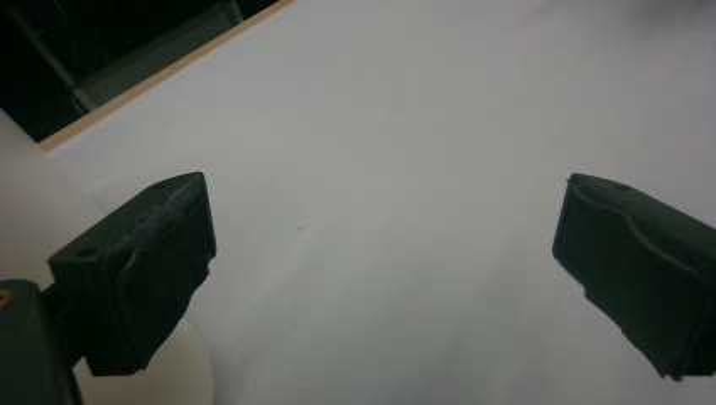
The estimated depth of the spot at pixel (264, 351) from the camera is 0.148 m.
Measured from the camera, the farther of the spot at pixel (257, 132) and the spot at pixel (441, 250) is the spot at pixel (257, 132).
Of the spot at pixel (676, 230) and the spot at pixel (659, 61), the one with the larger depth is the spot at pixel (659, 61).
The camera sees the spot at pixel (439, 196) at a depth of 0.184 m.
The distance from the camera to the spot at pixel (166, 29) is 1.619 m.
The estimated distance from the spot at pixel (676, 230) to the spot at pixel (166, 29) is 1.962 m.
